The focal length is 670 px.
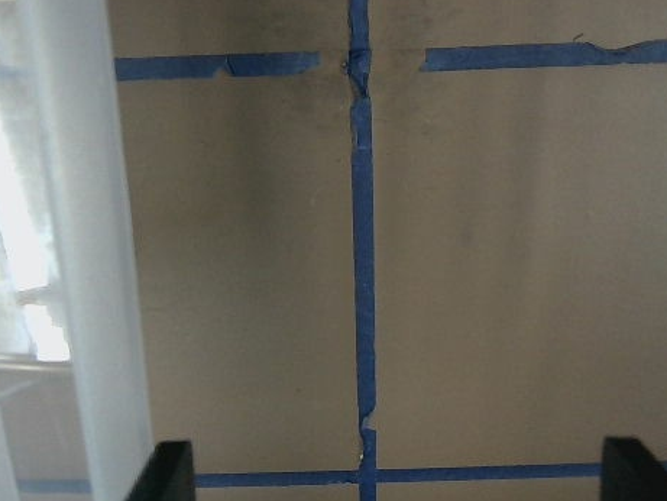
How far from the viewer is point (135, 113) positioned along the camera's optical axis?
0.995ft

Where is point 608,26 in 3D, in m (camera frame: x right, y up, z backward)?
(0.119, 0.097, -0.282)

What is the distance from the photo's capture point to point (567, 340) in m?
0.355

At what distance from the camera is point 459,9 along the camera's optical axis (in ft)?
0.919

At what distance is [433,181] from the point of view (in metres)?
0.316

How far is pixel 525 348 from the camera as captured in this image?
1.171 ft

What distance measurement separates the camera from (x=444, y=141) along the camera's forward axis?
1.006 ft

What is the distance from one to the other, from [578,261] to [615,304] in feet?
0.111

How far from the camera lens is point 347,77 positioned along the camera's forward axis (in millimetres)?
294

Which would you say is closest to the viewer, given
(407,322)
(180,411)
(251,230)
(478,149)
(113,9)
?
(113,9)

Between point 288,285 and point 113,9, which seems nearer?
point 113,9

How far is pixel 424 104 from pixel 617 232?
117mm

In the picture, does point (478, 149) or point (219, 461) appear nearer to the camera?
point (478, 149)

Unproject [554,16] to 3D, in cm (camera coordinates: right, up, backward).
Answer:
(9.5, 10.1, -28.1)

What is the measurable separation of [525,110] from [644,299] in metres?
0.122

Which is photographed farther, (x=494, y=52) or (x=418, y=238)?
(x=418, y=238)

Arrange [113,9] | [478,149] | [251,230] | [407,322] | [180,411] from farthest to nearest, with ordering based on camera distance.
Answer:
[180,411]
[407,322]
[251,230]
[478,149]
[113,9]

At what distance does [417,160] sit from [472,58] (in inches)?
2.06

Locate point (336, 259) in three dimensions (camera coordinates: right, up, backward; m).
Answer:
(0.001, -0.005, -0.335)

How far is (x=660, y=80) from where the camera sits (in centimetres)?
29.2

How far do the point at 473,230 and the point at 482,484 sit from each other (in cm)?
16.5

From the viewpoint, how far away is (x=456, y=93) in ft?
0.973

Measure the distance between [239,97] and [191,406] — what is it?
176mm
